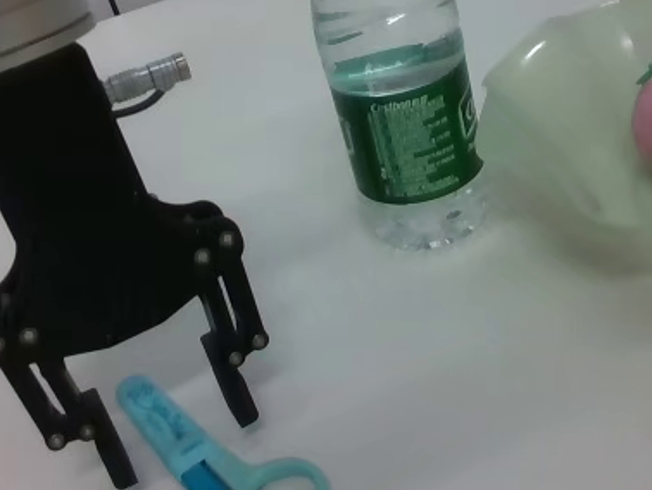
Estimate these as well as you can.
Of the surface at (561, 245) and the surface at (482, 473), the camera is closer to the surface at (482, 473).
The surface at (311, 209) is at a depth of 51.5 centimeters.
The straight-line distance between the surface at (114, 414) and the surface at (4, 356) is 9.8 centimeters.
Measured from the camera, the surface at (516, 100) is 46.7 centimeters away.
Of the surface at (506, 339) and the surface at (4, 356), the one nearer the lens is the surface at (4, 356).
